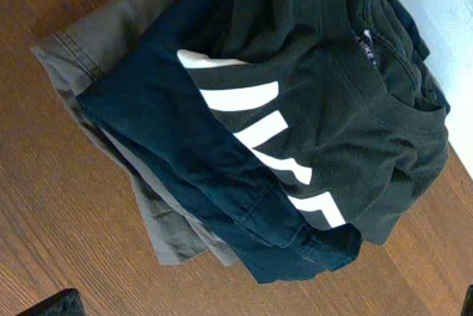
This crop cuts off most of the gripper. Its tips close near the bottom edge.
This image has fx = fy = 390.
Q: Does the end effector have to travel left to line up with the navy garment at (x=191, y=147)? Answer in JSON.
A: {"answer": true}
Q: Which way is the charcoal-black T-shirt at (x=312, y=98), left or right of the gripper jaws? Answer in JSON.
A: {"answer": "right"}
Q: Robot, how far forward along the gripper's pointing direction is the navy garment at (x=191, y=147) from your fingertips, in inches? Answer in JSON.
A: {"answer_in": 7.8}
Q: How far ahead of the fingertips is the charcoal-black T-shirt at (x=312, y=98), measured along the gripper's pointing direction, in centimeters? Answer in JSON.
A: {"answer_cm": 19.3}
